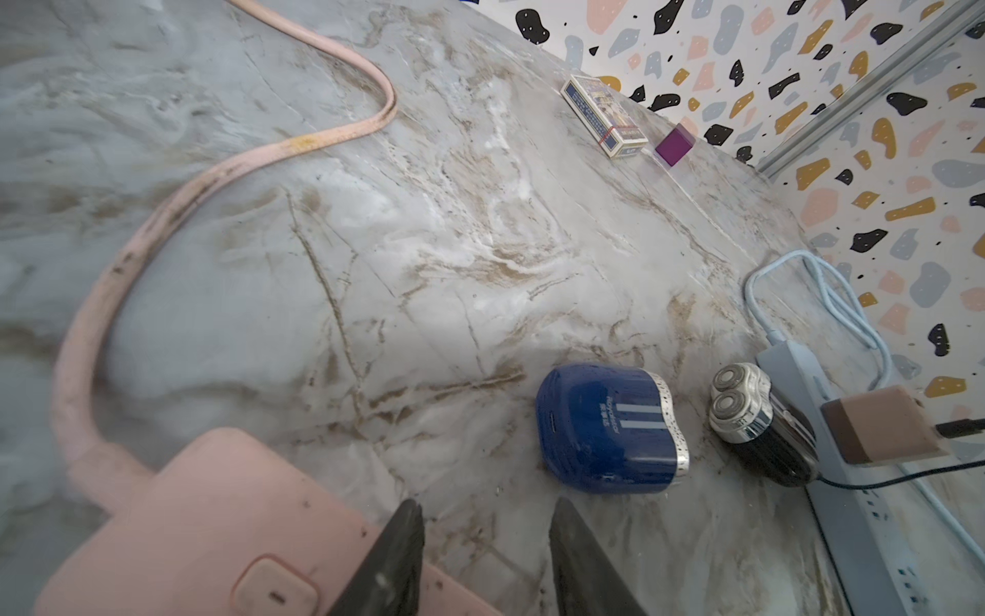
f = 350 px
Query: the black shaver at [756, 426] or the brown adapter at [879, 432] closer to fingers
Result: the black shaver
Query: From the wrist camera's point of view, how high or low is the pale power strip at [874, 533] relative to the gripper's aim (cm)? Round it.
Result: down 12 centimeters
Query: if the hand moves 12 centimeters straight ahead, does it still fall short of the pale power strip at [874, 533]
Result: nope
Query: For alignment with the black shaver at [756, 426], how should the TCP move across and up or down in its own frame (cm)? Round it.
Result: right 16 centimeters, then down 6 centimeters
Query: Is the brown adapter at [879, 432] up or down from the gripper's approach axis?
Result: down
